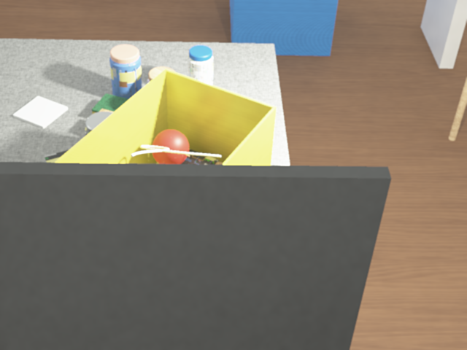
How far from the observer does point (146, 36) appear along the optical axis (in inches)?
136.12

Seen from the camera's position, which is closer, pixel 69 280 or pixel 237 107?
pixel 69 280

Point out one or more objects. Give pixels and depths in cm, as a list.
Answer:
- tile (40,111): 171.4 cm

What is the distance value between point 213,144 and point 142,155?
0.154 metres

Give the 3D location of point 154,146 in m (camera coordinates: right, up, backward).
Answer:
(-0.161, 0.057, -1.440)

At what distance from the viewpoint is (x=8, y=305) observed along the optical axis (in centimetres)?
90.3

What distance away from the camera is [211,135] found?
5.002 ft

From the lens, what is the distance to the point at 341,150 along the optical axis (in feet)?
9.311

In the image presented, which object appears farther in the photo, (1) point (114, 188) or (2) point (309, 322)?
(2) point (309, 322)

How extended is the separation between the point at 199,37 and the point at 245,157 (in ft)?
7.313

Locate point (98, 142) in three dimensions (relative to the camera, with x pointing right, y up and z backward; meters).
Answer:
(-0.256, 0.062, -1.342)

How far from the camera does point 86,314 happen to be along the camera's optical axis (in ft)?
3.017

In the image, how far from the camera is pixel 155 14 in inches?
142.53

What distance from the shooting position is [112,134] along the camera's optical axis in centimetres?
137.9

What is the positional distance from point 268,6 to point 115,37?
773 millimetres

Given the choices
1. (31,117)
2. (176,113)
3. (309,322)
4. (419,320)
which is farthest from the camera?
(419,320)

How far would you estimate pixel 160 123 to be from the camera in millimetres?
1543

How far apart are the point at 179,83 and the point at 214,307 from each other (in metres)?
0.679
